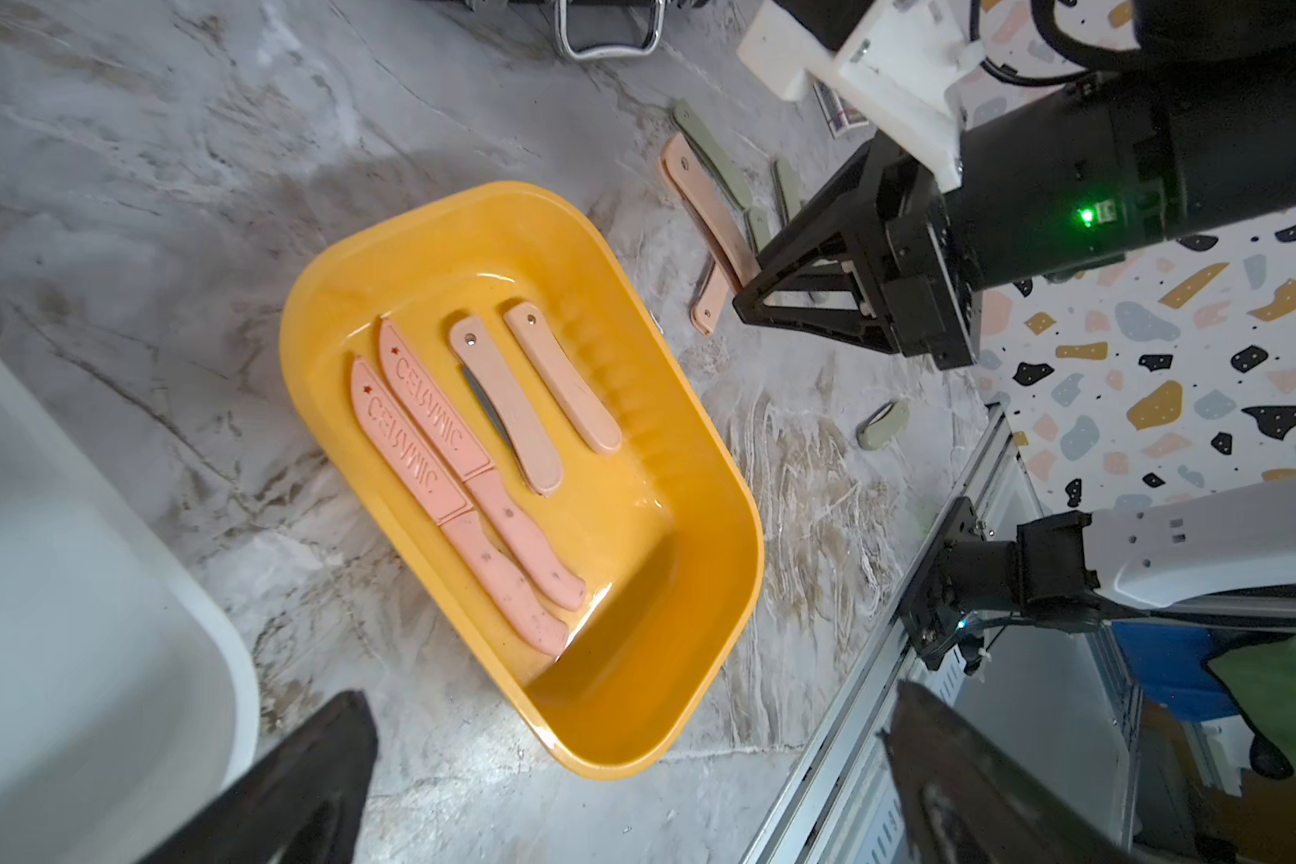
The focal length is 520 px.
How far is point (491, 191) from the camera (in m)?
0.240
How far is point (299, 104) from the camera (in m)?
0.259
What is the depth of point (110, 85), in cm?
21.7
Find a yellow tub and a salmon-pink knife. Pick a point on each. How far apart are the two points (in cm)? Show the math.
Yellow tub: at (647, 519), depth ≈ 33.2 cm
Salmon-pink knife: at (414, 386), depth ≈ 25.6 cm
Offset across the image ≈ 13.9 cm
Depth offset = 33.2 - 25.6 = 7.6 cm
Straight-line distance = √(offset across the image² + depth offset²) = √(13.9² + 7.6²) = 15.8 cm
